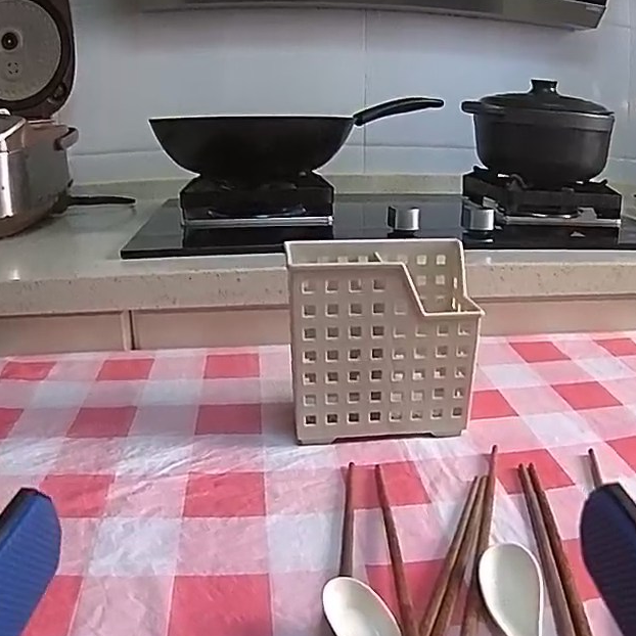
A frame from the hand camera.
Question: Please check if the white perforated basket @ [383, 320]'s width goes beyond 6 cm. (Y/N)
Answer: Y

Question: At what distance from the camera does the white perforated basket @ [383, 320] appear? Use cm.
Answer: It's about 46.6 cm away.

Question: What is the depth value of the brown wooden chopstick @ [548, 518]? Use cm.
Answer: Around 38.7 cm.

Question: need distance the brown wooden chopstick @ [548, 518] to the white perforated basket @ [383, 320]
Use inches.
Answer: That's roughly 7.3 in.

